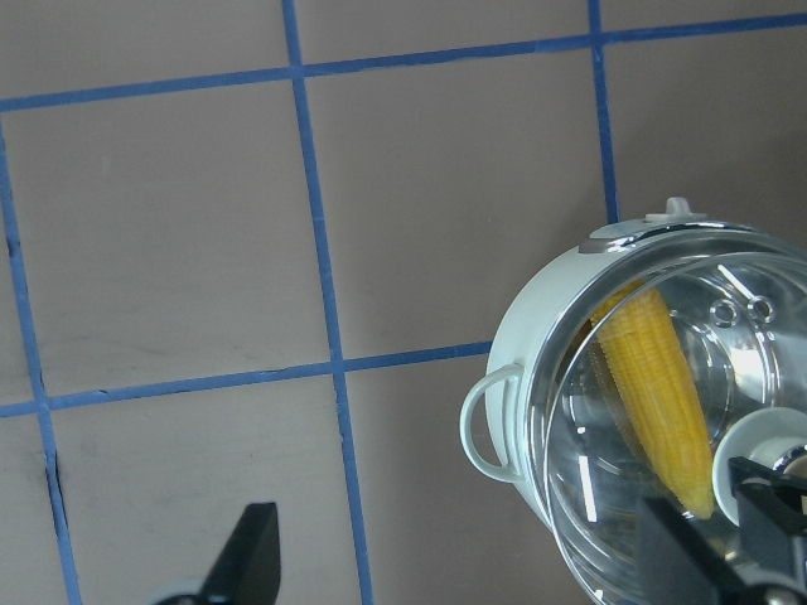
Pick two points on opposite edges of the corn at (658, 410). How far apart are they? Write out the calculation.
Real size ≈ 4.7 cm
Edges: (631, 421), (697, 396)
Size in the image = √((697 − 631)² + (421 − 396)²) = 71 px
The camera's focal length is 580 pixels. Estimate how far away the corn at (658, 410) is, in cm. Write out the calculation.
Distance = focal length × real size ÷ size in the image = 580 × 4.7 ÷ 71 = 38.4 cm
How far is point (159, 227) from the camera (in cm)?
46.5
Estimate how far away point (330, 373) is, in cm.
47.9
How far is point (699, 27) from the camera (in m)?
0.475
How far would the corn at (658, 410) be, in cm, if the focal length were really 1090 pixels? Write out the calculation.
Distance = focal length × real size ÷ size in the image = 1090 × 4.7 ÷ 71 = 72.2 cm
